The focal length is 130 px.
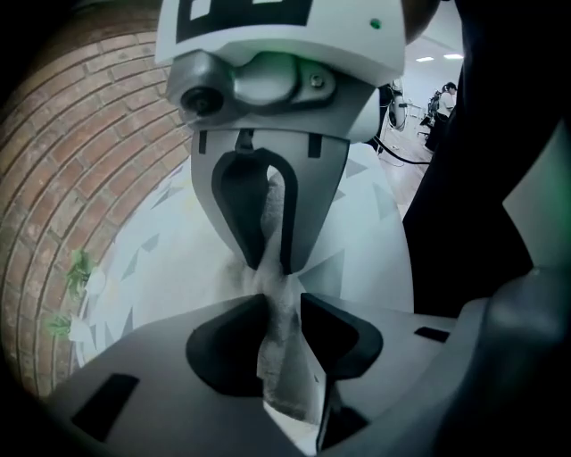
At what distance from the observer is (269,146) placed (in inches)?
3.01

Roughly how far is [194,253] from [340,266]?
0.18 metres

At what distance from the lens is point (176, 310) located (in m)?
0.12

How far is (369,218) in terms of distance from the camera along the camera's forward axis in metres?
0.15

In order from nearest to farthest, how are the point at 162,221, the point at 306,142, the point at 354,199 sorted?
the point at 306,142, the point at 354,199, the point at 162,221

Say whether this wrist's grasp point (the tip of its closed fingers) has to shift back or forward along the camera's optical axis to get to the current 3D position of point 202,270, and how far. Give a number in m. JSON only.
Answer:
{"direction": "forward", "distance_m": 0.033}

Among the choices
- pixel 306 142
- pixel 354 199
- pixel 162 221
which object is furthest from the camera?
pixel 162 221

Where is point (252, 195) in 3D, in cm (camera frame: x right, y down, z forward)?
(-2.9, -3.2, 12.6)

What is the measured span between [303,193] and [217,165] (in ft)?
0.23

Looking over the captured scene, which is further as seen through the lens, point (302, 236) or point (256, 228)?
point (256, 228)

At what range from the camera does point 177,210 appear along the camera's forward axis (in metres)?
0.23

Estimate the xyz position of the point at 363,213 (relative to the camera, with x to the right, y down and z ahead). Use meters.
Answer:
(0.102, -0.019, 0.153)

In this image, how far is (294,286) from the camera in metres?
0.12

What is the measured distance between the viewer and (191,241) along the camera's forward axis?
0.17m

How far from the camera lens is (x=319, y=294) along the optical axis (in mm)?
111

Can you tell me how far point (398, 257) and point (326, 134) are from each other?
13.9cm

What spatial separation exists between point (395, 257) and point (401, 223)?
0.05 m

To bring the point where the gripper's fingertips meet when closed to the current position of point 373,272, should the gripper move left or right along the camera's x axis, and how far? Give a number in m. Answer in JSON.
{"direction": "right", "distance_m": 0.080}

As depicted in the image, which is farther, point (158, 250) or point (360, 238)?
point (158, 250)

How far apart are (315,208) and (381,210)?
0.12 metres

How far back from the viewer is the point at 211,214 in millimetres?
109

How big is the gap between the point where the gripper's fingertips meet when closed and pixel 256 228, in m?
0.07

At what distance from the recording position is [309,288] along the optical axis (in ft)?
0.38

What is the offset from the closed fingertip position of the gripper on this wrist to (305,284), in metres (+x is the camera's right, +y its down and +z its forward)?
(0.014, -0.002, 0.009)

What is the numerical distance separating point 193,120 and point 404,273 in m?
0.23

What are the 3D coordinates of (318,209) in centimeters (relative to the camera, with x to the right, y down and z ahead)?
(2.5, -1.3, 8.9)
